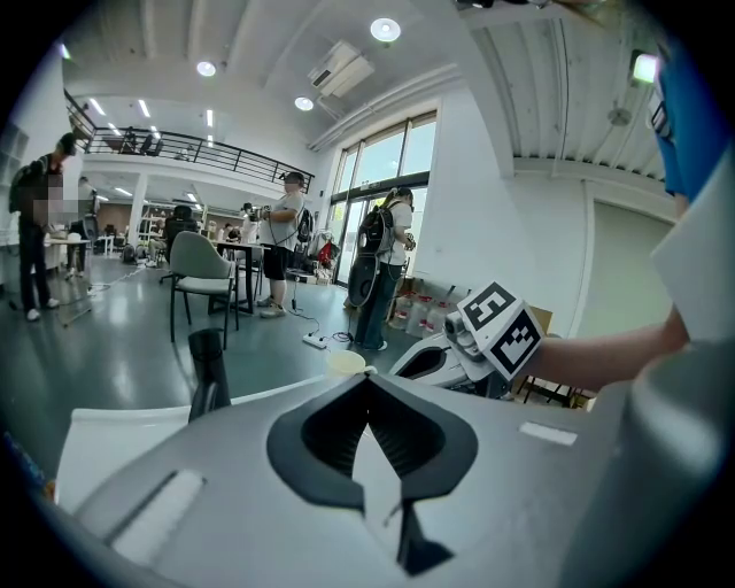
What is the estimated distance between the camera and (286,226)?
175.8 centimetres

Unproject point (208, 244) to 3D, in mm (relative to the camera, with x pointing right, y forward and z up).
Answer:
(-919, 794, 262)

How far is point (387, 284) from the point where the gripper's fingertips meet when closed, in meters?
1.43

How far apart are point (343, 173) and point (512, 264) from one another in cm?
511.6

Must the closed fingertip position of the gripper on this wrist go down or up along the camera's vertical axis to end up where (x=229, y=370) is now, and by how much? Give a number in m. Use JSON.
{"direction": "down", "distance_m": 0.460}

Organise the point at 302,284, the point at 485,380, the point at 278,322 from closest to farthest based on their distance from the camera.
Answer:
the point at 485,380, the point at 278,322, the point at 302,284

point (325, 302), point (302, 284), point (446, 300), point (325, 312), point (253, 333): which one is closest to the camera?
point (253, 333)

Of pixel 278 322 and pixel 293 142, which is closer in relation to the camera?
pixel 278 322

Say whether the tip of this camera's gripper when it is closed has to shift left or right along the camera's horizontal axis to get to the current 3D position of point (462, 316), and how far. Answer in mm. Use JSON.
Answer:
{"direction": "right", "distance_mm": 109}

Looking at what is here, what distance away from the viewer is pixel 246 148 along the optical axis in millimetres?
3736

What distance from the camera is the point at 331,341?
1.58 meters

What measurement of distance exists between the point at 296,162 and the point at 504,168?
596.4cm

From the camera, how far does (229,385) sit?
2.474 ft

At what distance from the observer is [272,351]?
1186mm

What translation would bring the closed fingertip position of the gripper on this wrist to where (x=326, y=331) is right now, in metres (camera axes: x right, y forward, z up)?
(-0.415, 1.675, -0.402)

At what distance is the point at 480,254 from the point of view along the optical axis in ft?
6.81

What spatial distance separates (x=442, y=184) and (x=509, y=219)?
3.909 ft

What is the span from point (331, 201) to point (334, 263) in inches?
83.78

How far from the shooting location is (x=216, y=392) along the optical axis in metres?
0.16

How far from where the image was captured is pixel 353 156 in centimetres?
453.0

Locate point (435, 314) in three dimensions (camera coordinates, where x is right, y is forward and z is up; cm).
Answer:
(83.0, 192.9, -29.9)

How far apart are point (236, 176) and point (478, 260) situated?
6.17 metres

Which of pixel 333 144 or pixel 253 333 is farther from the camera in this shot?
pixel 333 144

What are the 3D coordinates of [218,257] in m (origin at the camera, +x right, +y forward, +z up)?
(-0.900, 0.872, 0.190)

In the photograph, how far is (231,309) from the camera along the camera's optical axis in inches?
67.00

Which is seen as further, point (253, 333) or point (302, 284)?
point (302, 284)

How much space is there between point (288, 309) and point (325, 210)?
3974 mm
